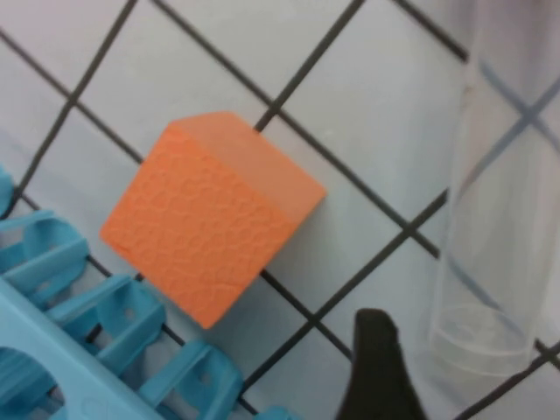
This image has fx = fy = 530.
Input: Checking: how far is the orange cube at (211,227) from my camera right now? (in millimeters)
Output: About 124 millimeters.
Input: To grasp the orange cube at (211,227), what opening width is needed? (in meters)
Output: About 0.037 meters.
